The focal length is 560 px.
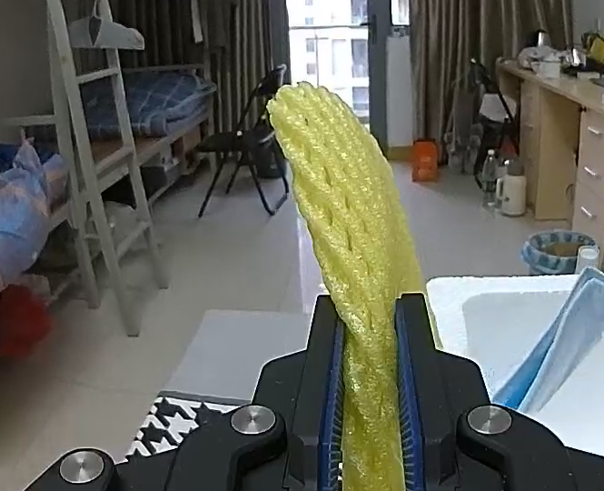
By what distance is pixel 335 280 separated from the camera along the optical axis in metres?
0.122

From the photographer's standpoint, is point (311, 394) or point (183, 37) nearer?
point (311, 394)

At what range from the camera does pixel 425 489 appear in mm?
73

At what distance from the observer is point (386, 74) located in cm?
381.2

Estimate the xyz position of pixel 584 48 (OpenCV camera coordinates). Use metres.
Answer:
(1.610, -1.099, 2.766)

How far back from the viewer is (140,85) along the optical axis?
10.904 feet

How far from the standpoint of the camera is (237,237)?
2750 millimetres

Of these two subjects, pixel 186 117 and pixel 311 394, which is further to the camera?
pixel 186 117

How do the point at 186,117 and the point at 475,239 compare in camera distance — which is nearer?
the point at 475,239

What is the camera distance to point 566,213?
257.5 centimetres

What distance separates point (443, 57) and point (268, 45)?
48.07 inches

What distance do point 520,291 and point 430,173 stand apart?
10.586 feet

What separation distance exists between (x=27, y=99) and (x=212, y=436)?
3493 millimetres

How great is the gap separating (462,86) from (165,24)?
83.06 inches

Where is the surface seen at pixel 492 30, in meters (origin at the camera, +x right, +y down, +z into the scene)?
(1.285, -1.445, 3.442)

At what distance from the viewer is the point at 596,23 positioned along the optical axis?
2.886 m

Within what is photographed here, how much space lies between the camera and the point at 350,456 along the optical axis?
0.110 m
